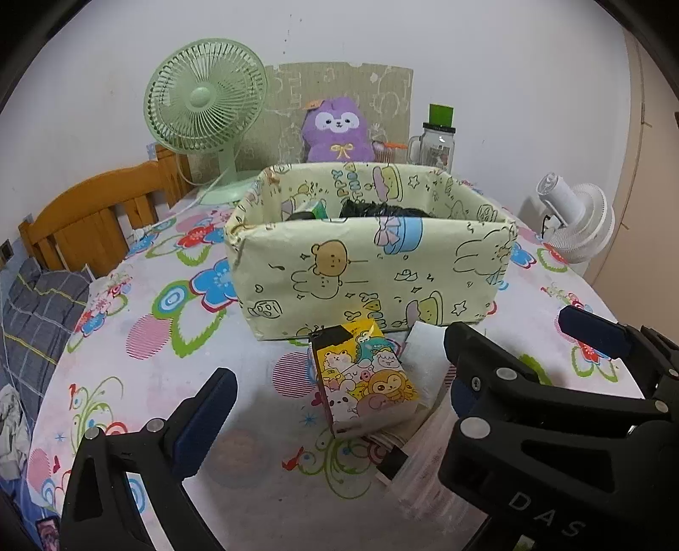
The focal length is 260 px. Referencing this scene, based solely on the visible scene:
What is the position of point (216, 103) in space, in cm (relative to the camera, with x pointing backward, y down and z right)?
(-28.6, -29.9, -19.5)

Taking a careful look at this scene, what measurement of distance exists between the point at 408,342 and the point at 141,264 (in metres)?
0.354

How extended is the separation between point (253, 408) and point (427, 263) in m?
0.146

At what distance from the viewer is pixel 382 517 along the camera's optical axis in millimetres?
103

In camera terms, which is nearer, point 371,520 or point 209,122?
point 371,520

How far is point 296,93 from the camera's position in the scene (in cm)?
45.5

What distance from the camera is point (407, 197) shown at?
27.2 cm

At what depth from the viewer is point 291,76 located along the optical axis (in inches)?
16.71

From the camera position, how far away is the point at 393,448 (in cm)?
12.9

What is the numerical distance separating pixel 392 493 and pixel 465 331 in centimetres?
9.9

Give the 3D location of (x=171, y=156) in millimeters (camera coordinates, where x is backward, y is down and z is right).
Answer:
(-453, -331, -403)

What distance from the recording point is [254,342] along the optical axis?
197 millimetres

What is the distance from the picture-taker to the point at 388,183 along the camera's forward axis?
261 mm

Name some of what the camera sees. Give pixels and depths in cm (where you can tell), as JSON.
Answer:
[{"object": "green desk fan", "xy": [203, 101], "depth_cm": 27.2}, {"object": "yellow cartoon-printed tissue pack", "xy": [364, 377], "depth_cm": 14.2}, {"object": "purple plush toy", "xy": [337, 131], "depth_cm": 44.1}, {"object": "storage box", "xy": [369, 263], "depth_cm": 14.7}, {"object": "wooden bed headboard", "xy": [88, 211]}]

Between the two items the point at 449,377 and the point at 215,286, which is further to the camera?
the point at 215,286

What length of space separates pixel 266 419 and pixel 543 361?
229 mm

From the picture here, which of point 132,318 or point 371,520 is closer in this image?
point 371,520

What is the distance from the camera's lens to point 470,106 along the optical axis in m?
0.488
